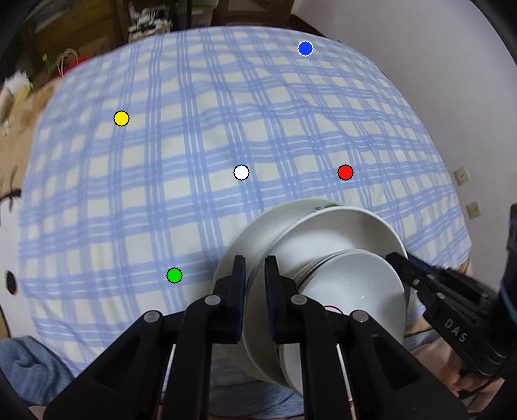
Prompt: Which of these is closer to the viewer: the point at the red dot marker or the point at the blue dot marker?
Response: point at the red dot marker

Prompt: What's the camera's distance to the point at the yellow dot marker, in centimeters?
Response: 20.8

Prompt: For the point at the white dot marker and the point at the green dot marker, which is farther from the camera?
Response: point at the white dot marker

